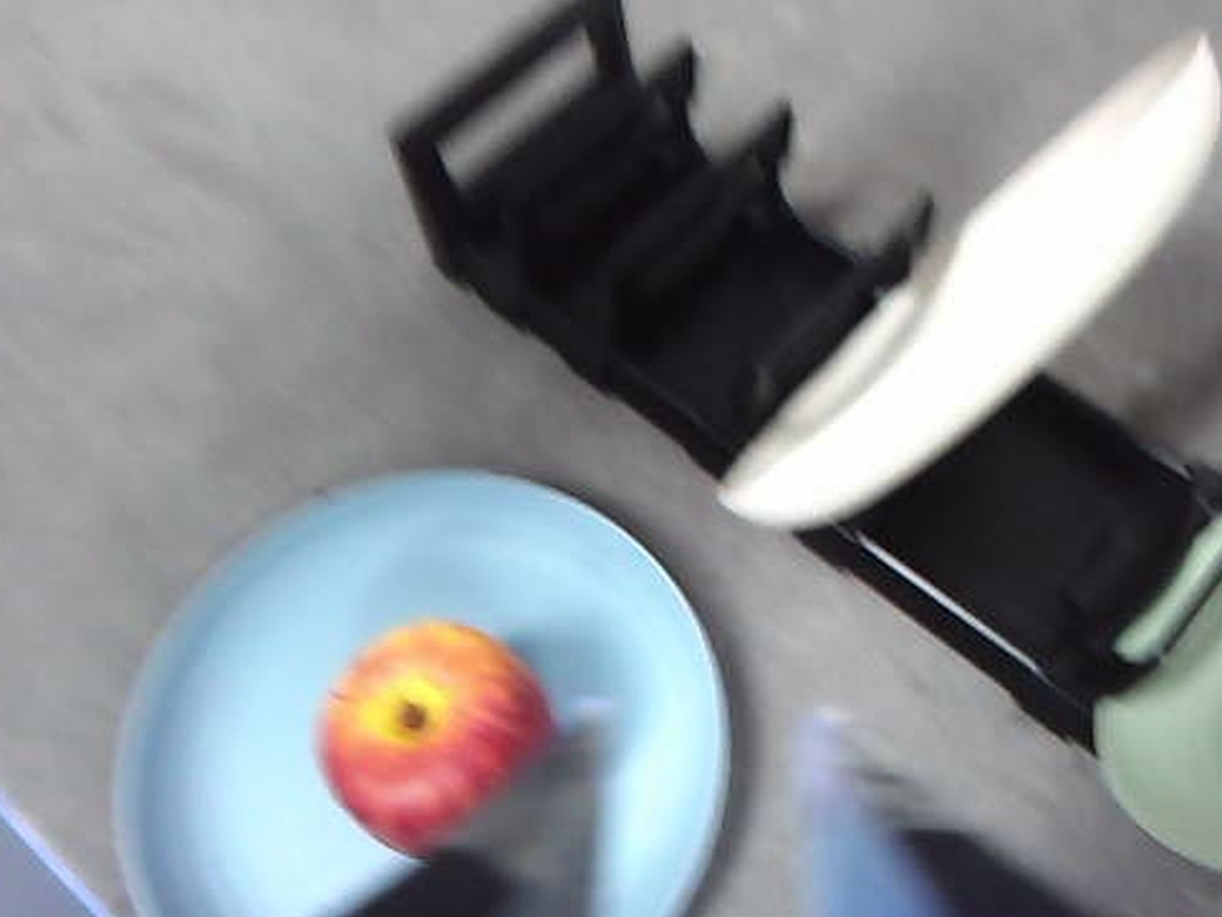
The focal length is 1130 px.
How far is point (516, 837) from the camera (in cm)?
9.8
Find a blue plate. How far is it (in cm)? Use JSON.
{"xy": [241, 852], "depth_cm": 38.4}
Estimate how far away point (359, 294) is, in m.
0.488
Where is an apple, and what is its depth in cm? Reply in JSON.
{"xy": [435, 713], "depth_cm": 34.2}
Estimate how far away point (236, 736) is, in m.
0.401
